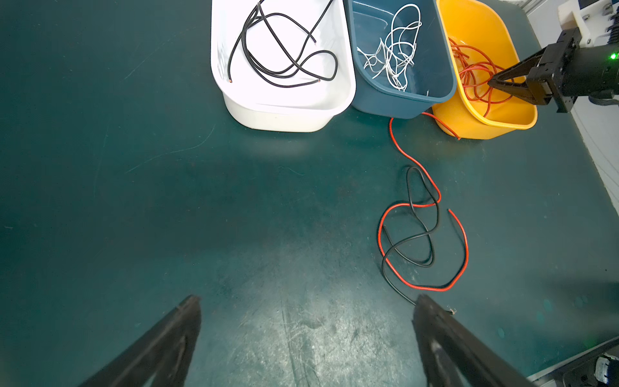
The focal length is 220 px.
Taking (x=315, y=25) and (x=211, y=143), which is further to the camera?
(x=315, y=25)

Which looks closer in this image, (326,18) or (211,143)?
(211,143)

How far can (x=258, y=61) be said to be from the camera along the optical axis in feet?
1.009

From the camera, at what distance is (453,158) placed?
1.208 ft

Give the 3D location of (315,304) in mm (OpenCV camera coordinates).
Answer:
(12, 126, 248)

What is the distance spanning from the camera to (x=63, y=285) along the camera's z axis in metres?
0.195

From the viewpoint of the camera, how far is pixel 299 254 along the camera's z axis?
10.14 inches

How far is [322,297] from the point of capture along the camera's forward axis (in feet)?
0.827

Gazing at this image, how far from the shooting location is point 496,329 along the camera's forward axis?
11.94 inches

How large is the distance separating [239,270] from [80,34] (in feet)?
1.056

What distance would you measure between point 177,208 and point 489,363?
260 mm

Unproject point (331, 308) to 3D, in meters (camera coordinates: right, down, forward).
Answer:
(0.030, 0.132, 0.251)

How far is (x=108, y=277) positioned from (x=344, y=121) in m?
0.323

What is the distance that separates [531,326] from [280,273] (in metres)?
0.385

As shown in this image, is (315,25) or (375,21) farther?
(375,21)

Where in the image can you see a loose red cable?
(466, 249)

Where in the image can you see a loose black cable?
[411,187]

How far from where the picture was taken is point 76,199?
214mm

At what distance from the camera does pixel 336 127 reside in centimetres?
31.9
